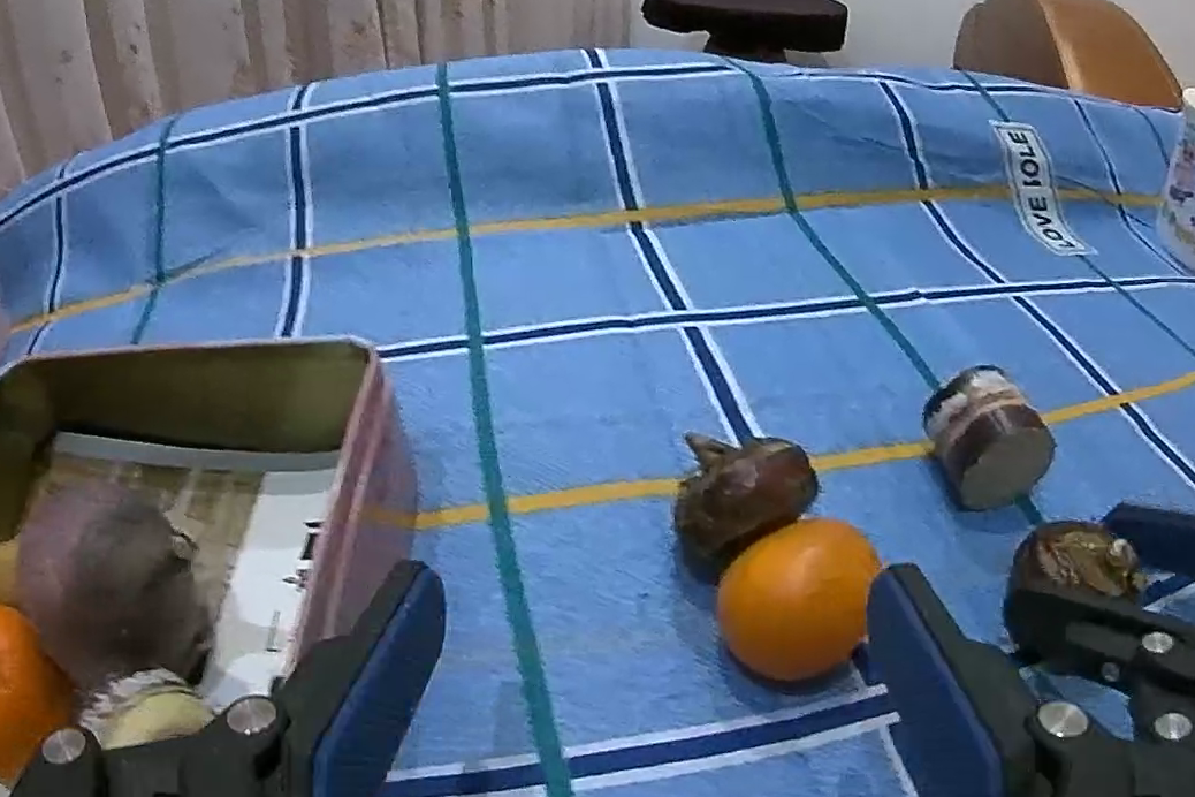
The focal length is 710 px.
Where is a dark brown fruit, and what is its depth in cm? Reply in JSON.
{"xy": [750, 490], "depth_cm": 16.3}
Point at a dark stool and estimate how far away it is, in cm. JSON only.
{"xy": [756, 22], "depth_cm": 181.1}
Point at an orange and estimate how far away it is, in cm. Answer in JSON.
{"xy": [794, 593], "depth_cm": 14.4}
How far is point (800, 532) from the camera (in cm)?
15.4
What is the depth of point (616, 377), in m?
0.240
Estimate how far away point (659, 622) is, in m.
0.169
